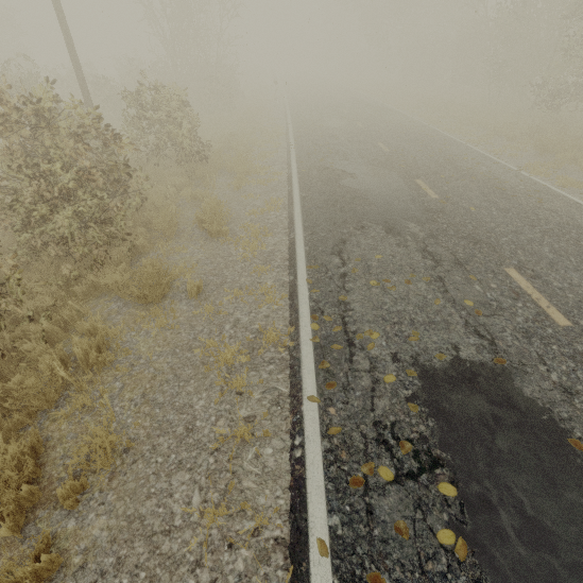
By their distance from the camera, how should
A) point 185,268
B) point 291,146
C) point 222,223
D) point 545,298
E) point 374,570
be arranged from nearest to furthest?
point 374,570, point 545,298, point 185,268, point 222,223, point 291,146

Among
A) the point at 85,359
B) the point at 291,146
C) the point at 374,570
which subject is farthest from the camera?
the point at 291,146

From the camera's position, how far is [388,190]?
31.1 feet

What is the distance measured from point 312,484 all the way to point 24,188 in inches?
255

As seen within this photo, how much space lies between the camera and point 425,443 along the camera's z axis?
3.62 m

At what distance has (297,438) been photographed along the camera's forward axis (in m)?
3.78

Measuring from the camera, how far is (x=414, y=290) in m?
5.71

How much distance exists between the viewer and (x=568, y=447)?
139 inches

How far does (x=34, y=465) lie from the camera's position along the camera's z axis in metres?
3.48

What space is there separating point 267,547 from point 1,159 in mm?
8597

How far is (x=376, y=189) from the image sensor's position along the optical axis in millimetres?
9593

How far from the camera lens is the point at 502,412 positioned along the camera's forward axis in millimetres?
3863

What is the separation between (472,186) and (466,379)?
7403mm

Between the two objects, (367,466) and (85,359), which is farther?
(85,359)

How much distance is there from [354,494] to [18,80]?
1852cm

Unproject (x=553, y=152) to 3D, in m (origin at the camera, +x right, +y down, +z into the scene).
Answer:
(10.15, -5.43, 13.33)

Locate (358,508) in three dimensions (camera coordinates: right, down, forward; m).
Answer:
(0.59, 1.93, 3.17)

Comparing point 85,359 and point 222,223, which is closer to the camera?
point 85,359

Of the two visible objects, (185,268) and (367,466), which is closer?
(367,466)

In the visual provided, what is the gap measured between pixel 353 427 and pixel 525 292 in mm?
3821

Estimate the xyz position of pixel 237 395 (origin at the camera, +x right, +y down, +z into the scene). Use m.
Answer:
(-0.69, 1.30, 4.34)
